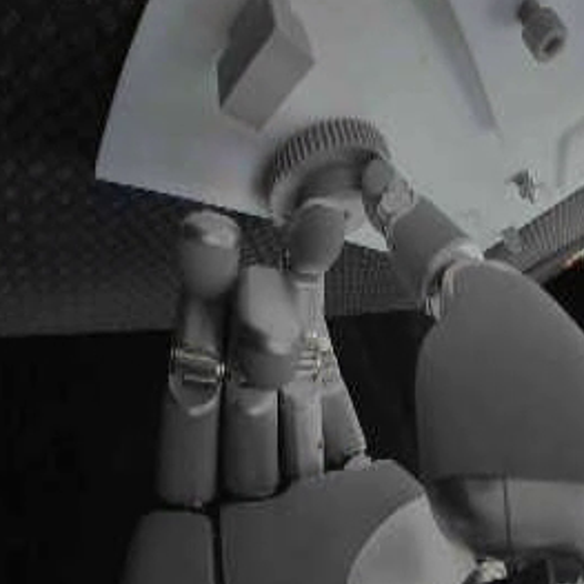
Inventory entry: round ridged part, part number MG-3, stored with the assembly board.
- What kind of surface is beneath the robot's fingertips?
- A pale, smooth board
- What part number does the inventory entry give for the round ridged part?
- The inventory entry gives the part number as MG-3.
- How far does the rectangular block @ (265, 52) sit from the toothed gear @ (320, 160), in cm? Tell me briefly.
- ~6.3 centimeters
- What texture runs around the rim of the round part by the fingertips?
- Evenly spaced ridges or teeth
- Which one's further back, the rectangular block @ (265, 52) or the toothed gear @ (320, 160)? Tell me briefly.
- Looks like the toothed gear.
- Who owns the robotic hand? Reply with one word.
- Unknown
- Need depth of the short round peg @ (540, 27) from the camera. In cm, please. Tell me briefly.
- The short round peg @ (540, 27) sits about 5.1 centimeters away.
